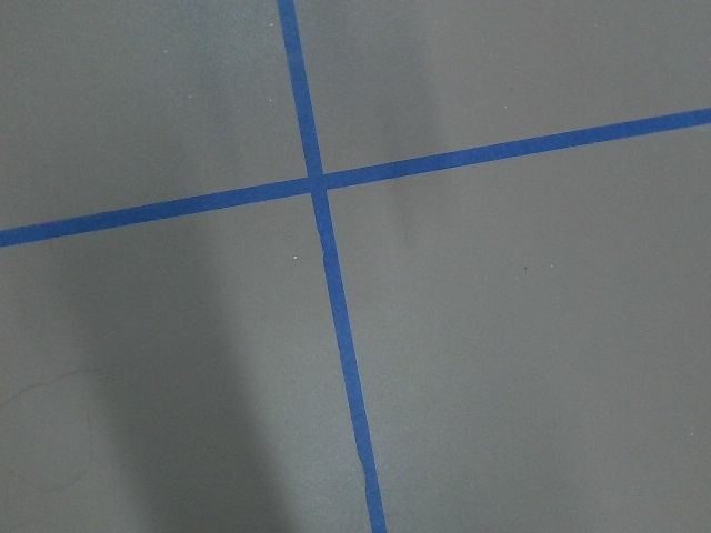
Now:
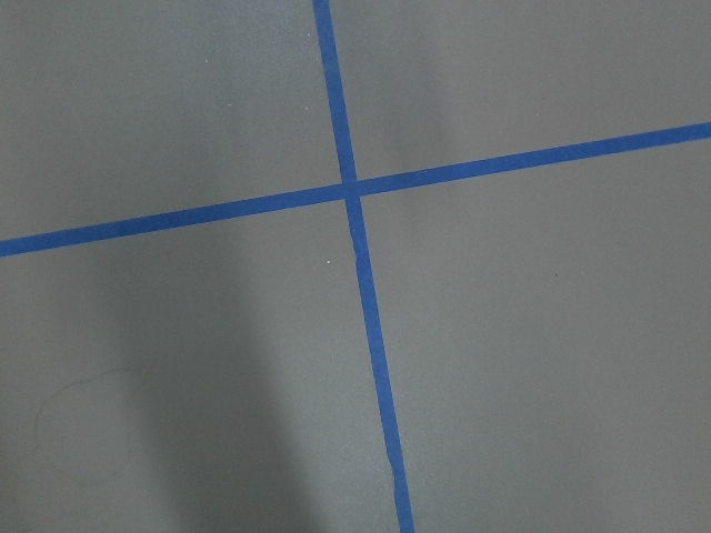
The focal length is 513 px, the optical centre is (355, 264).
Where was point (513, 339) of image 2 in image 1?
[484, 334]
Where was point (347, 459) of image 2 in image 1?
[317, 458]
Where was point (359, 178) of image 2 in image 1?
[325, 171]
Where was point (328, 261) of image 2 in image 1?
[294, 257]
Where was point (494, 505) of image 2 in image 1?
[467, 502]
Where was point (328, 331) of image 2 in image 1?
[295, 328]
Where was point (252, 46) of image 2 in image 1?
[213, 35]
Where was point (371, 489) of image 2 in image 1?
[342, 488]
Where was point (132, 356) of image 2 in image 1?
[94, 357]
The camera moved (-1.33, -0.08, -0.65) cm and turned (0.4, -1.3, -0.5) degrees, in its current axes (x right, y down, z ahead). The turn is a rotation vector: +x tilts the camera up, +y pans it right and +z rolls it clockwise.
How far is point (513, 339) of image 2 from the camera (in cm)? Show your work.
Same point in image 1: (484, 334)
Lens distortion: small
Corrected for the turn = (484, 334) rotated by (-0.4, 1.3, 0.5) degrees = (496, 339)
Shift in x = 496 - 513 = -17 px
Pixels from centre = 496 - 355 = 141 px
Depth = (focal length · move right - pixels from centre · move ahead) / shift = (513 · (-1.33) - 141 · (-0.65)) / (-17) = (-682.29 - (-91.65)) / (-17) = -590.64 / (-17) = 34.7 cm
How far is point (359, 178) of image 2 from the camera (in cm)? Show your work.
Same point in image 1: (325, 171)
Lens distortion: small
Corrected for the turn = (325, 171) rotated by (-0.4, 1.3, 0.5) degrees = (337, 175)
Shift in x = 337 - 359 = -22 px
Pixels from centre = 337 - 355 = -18 px
Depth = (focal length · move right - pixels from centre · move ahead) / shift = (513 · (-1.33) - (-18) · (-0.65)) / (-22) = (-682.29 - 11.7) / (-22) = -693.99 / (-22) = 31.5 cm
